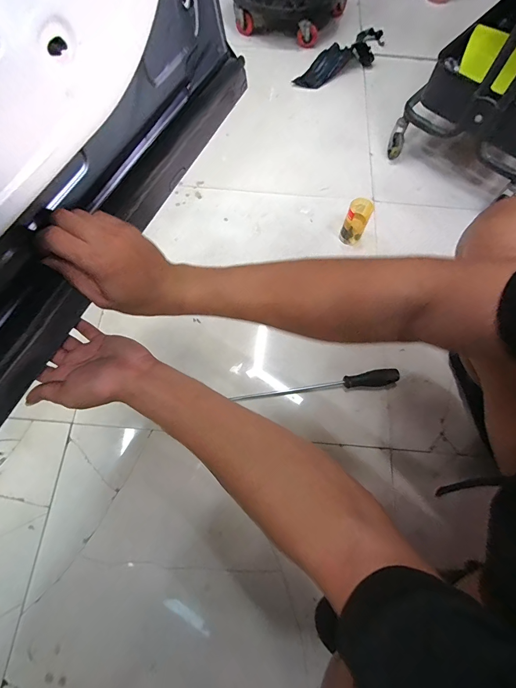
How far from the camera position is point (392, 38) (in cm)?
131.1

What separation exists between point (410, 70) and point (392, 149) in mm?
373

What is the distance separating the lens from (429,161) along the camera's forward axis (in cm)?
91.3

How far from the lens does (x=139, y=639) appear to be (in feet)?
1.706

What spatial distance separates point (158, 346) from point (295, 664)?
55.4cm

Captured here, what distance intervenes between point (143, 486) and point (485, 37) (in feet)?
3.971

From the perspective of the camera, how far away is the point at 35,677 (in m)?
0.498

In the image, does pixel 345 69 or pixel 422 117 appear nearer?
pixel 422 117

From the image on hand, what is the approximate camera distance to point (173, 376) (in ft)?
1.181

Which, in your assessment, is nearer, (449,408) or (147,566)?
(147,566)

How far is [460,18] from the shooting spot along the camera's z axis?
1240 mm

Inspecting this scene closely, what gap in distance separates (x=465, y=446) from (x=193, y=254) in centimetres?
69.5

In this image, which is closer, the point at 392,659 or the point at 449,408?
the point at 392,659

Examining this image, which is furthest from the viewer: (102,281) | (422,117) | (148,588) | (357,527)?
(422,117)

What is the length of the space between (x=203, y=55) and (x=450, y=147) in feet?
2.541

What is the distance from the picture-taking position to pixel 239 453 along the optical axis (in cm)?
31.7

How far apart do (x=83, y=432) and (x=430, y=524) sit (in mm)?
652

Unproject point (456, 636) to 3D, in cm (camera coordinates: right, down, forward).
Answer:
(12.6, 18.6, 21.3)

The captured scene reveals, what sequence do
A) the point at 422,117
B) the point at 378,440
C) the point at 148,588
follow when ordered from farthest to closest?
the point at 422,117 → the point at 378,440 → the point at 148,588

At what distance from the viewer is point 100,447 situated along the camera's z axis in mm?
625

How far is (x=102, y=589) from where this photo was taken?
53.9 centimetres

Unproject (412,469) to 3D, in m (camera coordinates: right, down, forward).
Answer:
(0.286, 0.233, 0.621)

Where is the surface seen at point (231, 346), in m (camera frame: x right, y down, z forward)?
(-0.054, 0.006, 0.677)
